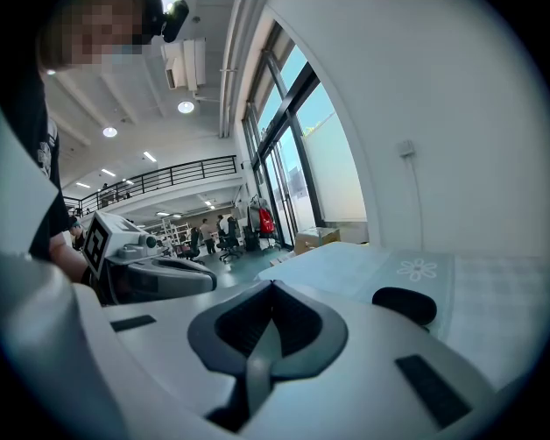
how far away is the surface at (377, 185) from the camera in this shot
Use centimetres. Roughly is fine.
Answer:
Looks like 75 centimetres.
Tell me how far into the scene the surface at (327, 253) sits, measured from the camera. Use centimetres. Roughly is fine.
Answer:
Looks like 74 centimetres.
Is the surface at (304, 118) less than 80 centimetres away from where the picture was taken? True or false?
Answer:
False.
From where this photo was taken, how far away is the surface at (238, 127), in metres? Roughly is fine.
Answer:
3.90 metres from the camera.
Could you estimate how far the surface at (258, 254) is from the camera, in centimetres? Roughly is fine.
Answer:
About 347 centimetres.
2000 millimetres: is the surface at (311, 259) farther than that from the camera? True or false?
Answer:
False.
